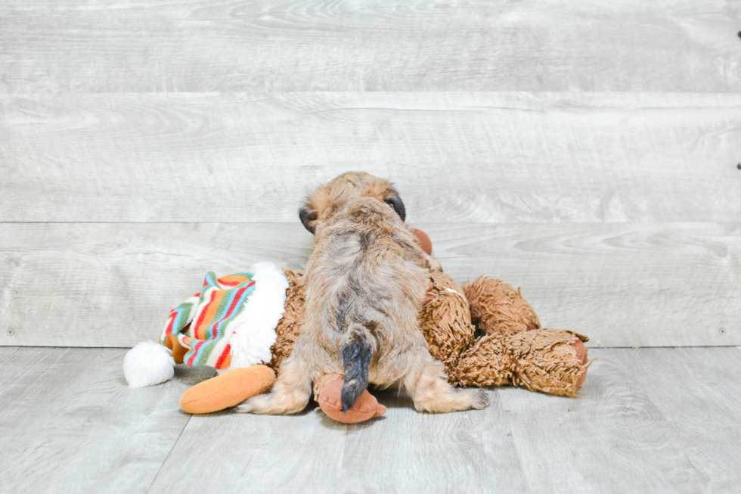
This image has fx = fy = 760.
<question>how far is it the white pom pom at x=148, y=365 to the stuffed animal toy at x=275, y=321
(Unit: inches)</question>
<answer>5.0</answer>
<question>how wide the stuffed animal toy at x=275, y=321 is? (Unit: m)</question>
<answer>0.171</answer>
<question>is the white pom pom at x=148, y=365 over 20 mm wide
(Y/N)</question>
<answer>Y</answer>
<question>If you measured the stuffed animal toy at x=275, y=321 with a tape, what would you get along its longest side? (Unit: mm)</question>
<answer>400</answer>
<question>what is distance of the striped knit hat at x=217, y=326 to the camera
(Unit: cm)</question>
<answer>65.8</answer>
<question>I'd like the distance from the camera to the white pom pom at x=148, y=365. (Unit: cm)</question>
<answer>68.0</answer>
